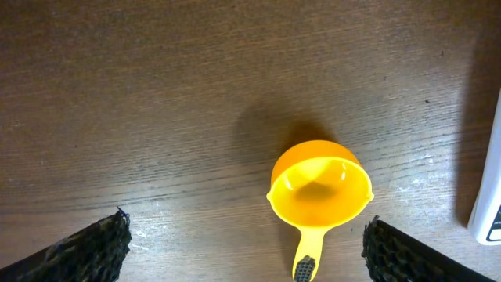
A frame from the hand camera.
<question>how far are the fingertips from the yellow scoop seen at column 318, row 195?</question>
<answer>Distance from the fingertips to the yellow scoop seen at column 318, row 195: 11.1cm.</answer>
<question>Is the scale seen at column 484, row 224 leftward or rightward of the gripper?</question>
<answer>Relative to the end effector, the scale seen at column 484, row 224 falls on the right.</answer>
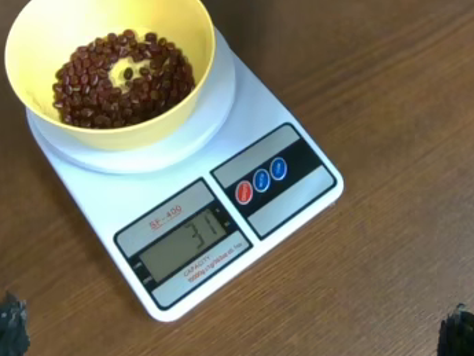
<question>how far are the fingertips from the display seen at column 201, row 232?</question>
<answer>Distance from the fingertips to the display seen at column 201, row 232: 18.7cm.</answer>
<question>Is the scale seen at column 191, row 201 leftward or rightward of the gripper?</question>
<answer>Relative to the end effector, the scale seen at column 191, row 201 falls on the left.</answer>
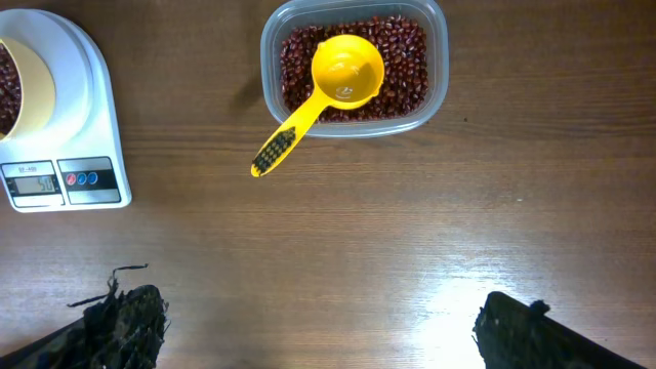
<question>how far are the fingertips from the bowl seen at column 37, row 85?</question>
<answer>Distance from the fingertips to the bowl seen at column 37, row 85: 38.5cm.</answer>
<question>Is the scale seen at column 63, row 173 leftward or rightward of the gripper?</question>
<answer>Relative to the end effector, the scale seen at column 63, row 173 falls on the left.</answer>
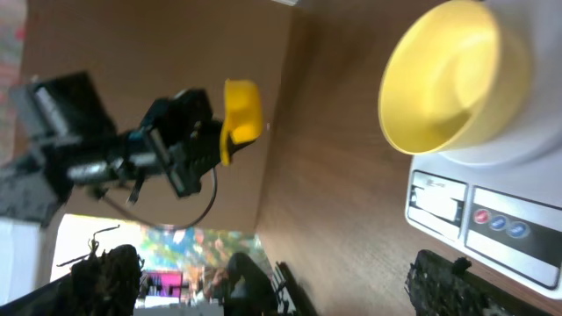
<question>how far are the fingertips from the scale seen at column 485, row 201?</question>
<answer>Distance from the fingertips to the scale seen at column 485, row 201: 22.0cm.</answer>
<question>Is the bowl seen at column 455, row 83 leftward or rightward of the gripper?</question>
<answer>Relative to the end effector, the bowl seen at column 455, row 83 falls on the right.</answer>
